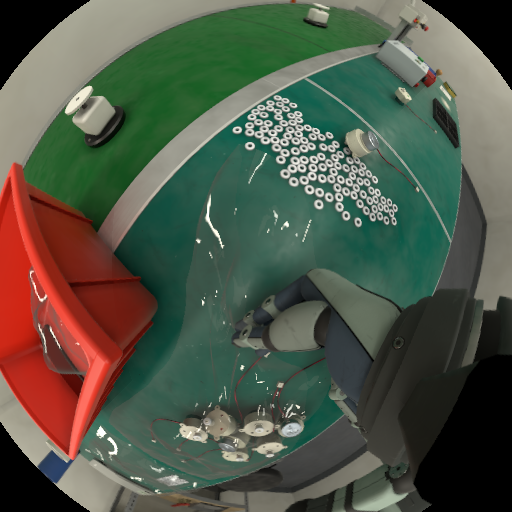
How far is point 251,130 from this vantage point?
171mm

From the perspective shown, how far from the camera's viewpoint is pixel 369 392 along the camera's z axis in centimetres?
3.6

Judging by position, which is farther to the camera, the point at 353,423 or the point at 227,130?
the point at 227,130

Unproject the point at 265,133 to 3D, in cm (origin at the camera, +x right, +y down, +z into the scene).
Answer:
(1.1, -13.8, 17.6)

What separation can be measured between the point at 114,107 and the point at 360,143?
34.1cm

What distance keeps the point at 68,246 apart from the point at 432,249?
437mm

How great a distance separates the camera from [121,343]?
82 mm

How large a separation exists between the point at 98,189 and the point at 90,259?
0.408 ft

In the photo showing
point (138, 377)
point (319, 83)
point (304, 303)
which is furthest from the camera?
point (319, 83)

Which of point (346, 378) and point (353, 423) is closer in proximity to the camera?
point (346, 378)

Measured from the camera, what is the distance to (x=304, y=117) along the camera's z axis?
18.0 cm

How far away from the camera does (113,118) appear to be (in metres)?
0.149

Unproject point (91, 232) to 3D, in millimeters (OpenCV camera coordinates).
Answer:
(-178, -25, 141)

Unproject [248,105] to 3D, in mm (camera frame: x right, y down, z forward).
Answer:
(-9, -186, 174)

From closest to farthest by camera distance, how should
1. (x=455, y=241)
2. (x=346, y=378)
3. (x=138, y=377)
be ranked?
1. (x=346, y=378)
2. (x=138, y=377)
3. (x=455, y=241)

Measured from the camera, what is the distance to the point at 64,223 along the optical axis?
9.8cm

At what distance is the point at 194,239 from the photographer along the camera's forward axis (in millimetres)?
169

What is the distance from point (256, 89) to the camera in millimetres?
175

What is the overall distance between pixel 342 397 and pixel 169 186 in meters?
0.260

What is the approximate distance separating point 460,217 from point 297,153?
2.501 m

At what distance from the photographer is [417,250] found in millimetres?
193

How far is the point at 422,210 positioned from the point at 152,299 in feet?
1.230
